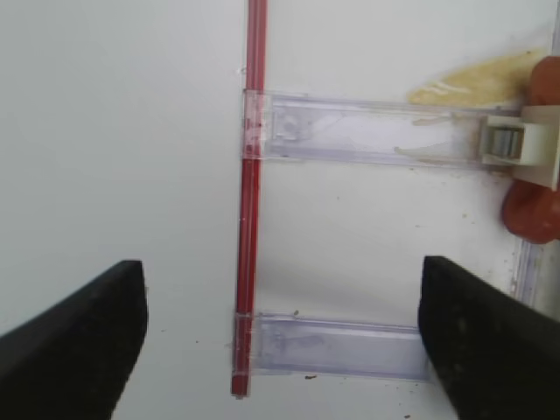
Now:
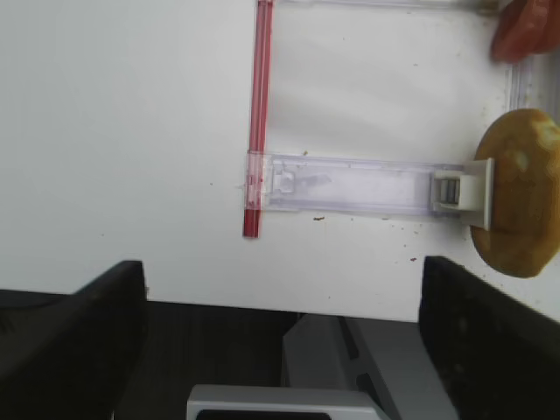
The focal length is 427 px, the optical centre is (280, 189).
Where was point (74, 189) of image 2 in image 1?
hidden
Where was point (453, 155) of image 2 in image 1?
hidden
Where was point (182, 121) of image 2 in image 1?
[164, 281]
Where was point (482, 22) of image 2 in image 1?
[494, 183]
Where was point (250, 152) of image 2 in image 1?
[237, 314]
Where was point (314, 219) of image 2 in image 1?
[306, 377]
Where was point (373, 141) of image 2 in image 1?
[368, 303]
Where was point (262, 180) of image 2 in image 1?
[250, 342]
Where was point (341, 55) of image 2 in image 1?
[336, 216]
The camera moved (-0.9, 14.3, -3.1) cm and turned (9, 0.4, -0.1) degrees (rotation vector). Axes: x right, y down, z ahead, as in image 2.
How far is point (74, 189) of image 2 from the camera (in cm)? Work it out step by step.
Match in image 1: hidden, so can't triangulate
Depth ≈ 28.8 cm
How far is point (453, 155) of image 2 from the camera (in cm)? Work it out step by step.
Match in image 1: hidden, so can't triangulate
Depth ≈ 28.2 cm
